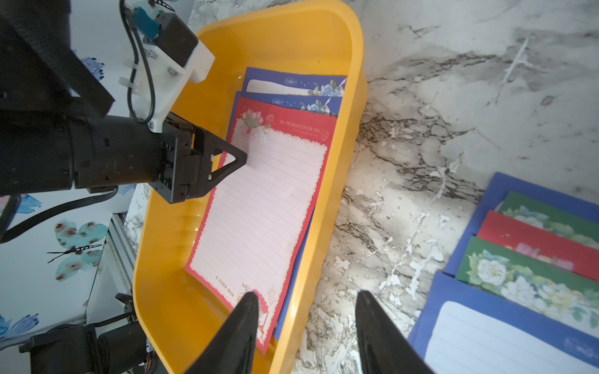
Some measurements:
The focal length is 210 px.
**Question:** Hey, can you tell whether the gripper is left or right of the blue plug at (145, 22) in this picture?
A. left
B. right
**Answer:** B

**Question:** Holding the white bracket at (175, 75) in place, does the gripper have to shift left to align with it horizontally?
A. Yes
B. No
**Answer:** A

